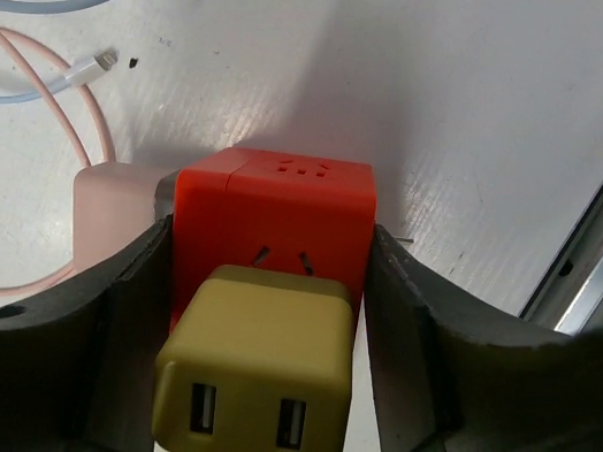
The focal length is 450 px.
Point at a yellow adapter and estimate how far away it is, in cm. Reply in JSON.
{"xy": [254, 359], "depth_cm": 8.9}
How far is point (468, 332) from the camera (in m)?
0.064
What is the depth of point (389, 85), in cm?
17.6
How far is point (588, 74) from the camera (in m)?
0.166
